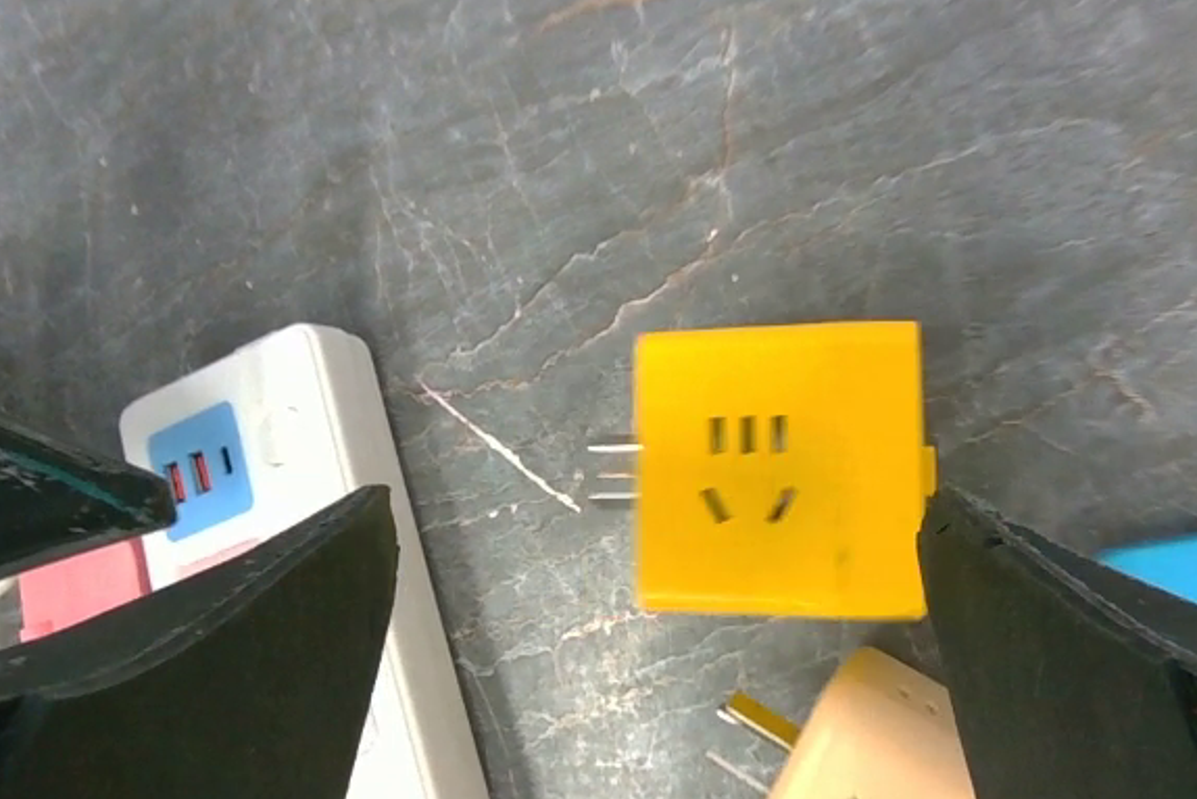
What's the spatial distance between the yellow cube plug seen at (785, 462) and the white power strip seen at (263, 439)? 16.0 centimetres
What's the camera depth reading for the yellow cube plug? 18.2 centimetres
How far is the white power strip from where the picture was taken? 25.9 centimetres
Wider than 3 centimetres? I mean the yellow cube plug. Yes
